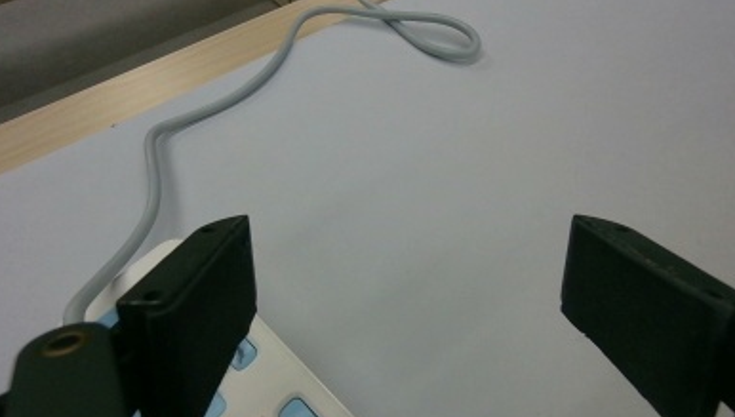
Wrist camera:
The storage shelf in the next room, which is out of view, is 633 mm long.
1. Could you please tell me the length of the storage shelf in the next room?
The storage shelf in the next room is 633 mm long.
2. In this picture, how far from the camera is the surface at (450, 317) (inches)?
8.3 inches
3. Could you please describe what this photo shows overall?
Two dark gripper fingers reach in from the left and right over a plain, pale grey surface. A grey cable curves across the upper left to a whitish object with light blue, button-like patches, partly hidden by the left finger. A light wood-coloured edge runs along the top left, with a darker area beyond it.
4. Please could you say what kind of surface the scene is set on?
A plain, pale grey, flat surface
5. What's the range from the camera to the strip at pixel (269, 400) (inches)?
6.5 inches
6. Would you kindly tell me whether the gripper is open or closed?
It is open.
